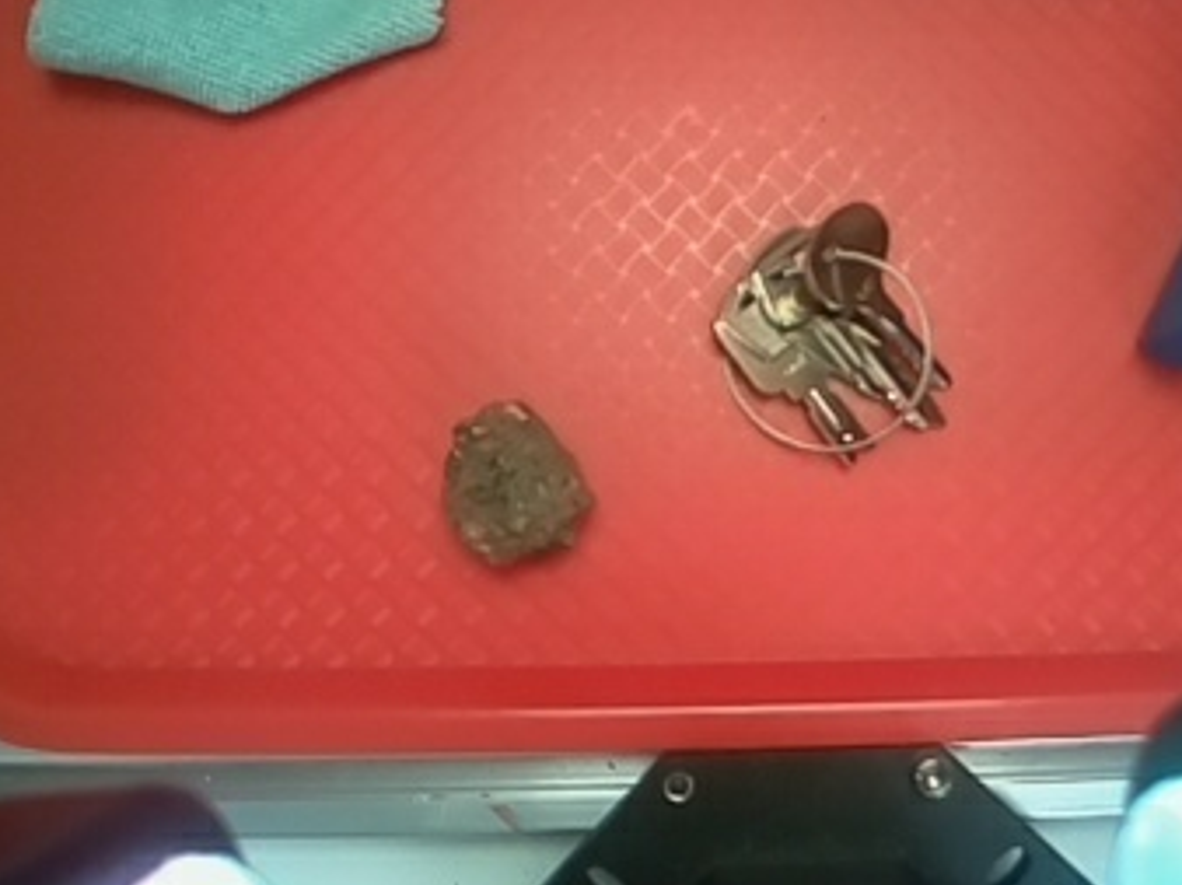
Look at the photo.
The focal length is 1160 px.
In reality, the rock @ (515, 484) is 3cm wide.
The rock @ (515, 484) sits 26cm from the camera.
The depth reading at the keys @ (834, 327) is 28cm.
